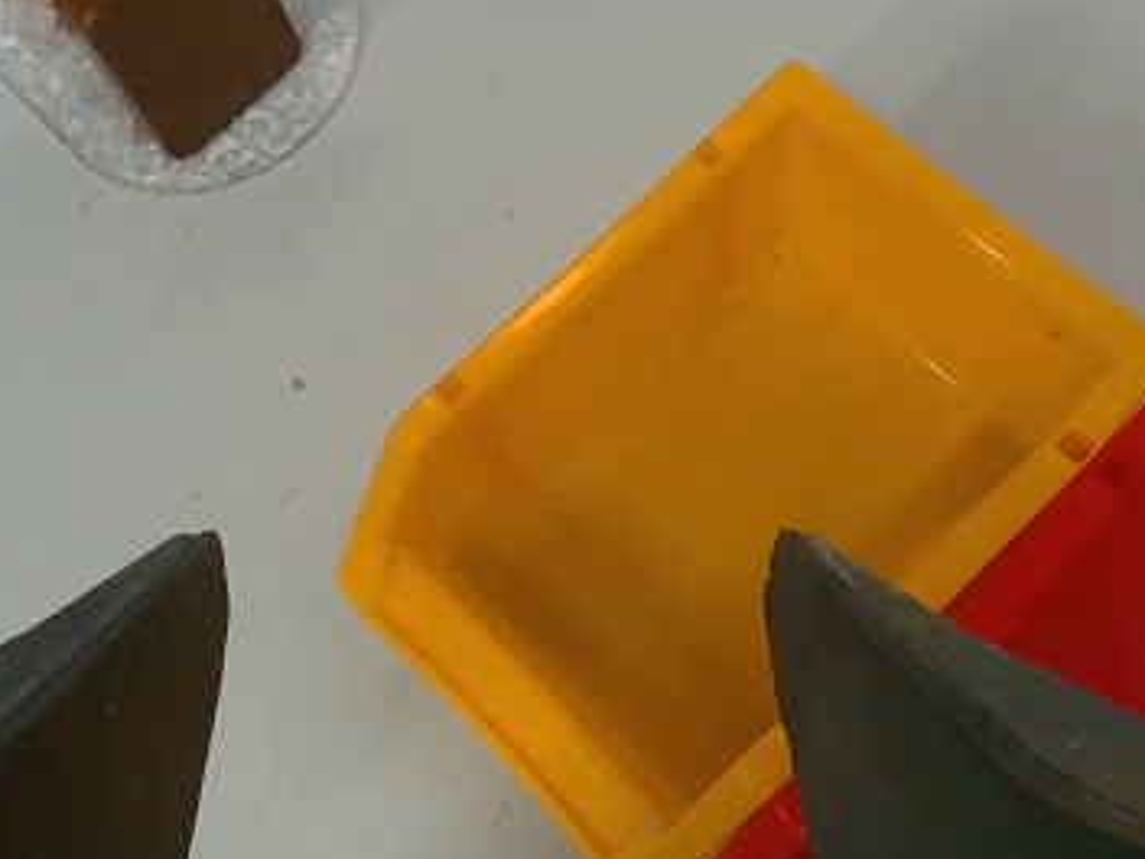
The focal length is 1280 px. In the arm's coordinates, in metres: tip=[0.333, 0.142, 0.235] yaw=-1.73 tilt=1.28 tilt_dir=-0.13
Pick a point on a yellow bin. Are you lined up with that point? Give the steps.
Yellow bin: at (808, 336)
Where the gripper would land if lowered vertically: (586, 756)
Offset right in the picture ≈ 0.068 m
Offset up in the picture ≈ 0.124 m
Picture right, in the arm's axes = (cos(yaw), sin(yaw)) = (cos(-1.73), sin(-1.73)) = (-0.159, -0.987)
Picture up, in the arm's axes = (-sin(yaw), cos(yaw)) = (0.987, -0.159)
Move = offset right * picture right + offset up * picture up = 0.068 * (-0.159, -0.987) + 0.124 * (0.987, -0.159) = (0.112, -0.087) m
New position = tip + move = (0.333, 0.142) + (0.112, -0.087) = (0.445, 0.055) m
Distance to move = sqrt(0.112^2 + (-0.087)^2) = 0.142 m
Lined up (within 0.02 m)? 0.142 >= 0.02, so no
